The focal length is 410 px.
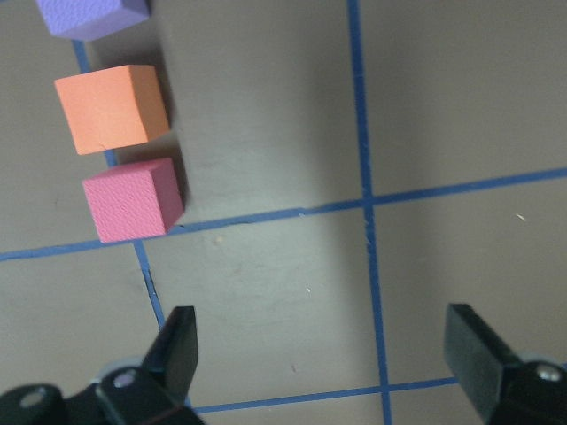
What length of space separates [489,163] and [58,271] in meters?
0.453

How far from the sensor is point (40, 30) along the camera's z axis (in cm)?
36.2

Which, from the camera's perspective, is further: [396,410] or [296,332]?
[396,410]

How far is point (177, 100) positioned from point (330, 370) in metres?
0.339

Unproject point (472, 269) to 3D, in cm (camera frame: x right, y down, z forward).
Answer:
(18.9, 6.1, 43.1)

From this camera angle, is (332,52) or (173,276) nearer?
(332,52)

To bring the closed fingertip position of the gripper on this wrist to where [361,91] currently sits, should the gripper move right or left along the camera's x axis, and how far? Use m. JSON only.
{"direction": "right", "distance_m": 0.052}

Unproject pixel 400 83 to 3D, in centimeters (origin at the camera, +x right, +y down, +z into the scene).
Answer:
(9.7, -11.4, 36.9)

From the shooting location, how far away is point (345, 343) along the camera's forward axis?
467mm

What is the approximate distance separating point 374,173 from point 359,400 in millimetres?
281

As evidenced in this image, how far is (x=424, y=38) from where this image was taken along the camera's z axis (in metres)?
0.355

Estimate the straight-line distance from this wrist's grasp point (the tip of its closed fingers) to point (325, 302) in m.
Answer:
0.297

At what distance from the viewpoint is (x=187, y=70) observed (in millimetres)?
370

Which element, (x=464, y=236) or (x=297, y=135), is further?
(x=464, y=236)

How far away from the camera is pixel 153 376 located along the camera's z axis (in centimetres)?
10.6

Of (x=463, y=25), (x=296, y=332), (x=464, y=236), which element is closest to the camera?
(x=463, y=25)

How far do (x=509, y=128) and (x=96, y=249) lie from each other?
42.4cm

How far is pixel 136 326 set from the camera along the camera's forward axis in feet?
1.529

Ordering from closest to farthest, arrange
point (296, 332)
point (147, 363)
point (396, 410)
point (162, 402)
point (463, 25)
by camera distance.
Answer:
1. point (162, 402)
2. point (147, 363)
3. point (463, 25)
4. point (296, 332)
5. point (396, 410)

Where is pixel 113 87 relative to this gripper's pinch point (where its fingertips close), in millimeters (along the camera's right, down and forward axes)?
(-150, -136, 165)

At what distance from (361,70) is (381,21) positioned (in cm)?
4.2

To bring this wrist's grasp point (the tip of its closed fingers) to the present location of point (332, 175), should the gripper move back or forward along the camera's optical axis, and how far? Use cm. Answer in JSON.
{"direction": "forward", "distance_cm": 24.0}

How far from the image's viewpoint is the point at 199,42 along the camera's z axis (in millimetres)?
362

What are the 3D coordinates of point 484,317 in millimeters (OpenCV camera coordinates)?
(210, 116, 450)

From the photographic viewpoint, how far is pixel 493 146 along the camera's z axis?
0.385 m

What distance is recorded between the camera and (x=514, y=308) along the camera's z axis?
44.5 cm

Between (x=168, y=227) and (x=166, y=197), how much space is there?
27mm
